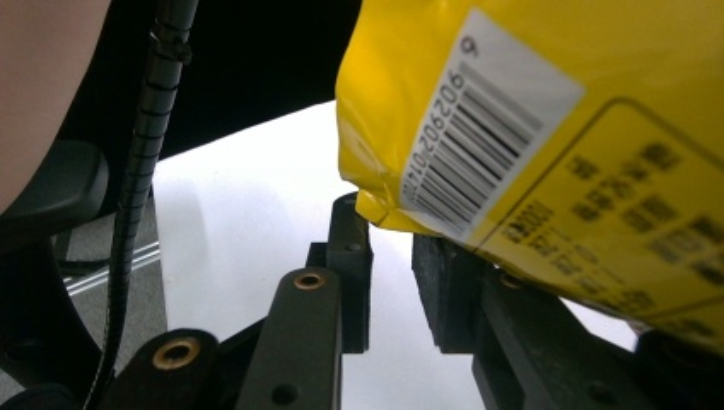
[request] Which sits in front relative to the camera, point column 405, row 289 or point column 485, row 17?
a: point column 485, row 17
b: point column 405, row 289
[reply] a
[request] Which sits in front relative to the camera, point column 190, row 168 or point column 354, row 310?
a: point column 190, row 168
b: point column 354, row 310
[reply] b
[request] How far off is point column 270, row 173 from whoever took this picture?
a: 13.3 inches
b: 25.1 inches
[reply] a
